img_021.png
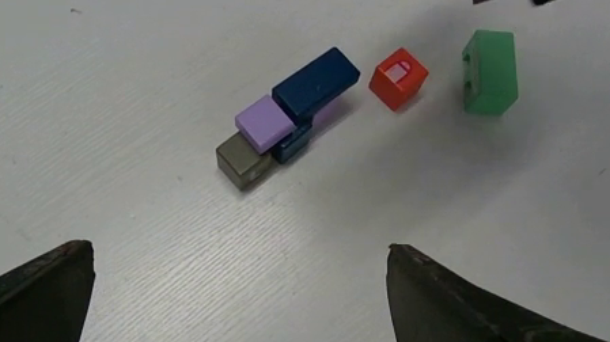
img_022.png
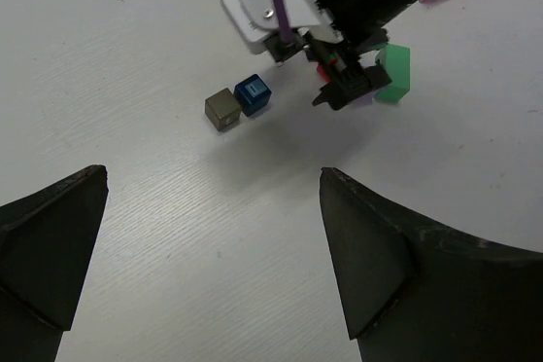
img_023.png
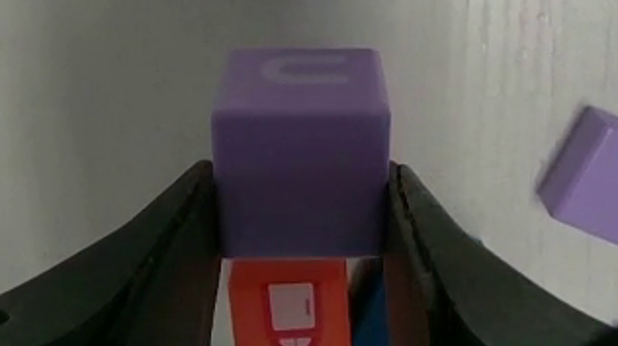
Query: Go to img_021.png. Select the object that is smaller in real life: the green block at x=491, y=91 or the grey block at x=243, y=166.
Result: The grey block
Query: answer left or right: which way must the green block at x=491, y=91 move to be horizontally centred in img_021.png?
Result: Left
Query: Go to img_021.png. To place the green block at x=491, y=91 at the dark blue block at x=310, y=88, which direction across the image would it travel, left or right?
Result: Left
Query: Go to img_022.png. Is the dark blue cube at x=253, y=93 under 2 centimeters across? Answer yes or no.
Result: No
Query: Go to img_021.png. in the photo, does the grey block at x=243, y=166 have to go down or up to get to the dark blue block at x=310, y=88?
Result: Up
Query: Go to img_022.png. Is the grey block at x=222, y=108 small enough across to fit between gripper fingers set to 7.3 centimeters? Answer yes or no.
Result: Yes
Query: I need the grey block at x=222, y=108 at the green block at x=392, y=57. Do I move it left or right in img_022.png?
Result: Right
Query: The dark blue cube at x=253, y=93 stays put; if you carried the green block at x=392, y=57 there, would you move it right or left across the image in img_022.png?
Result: Left
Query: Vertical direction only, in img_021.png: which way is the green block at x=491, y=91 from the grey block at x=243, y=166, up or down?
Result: Up
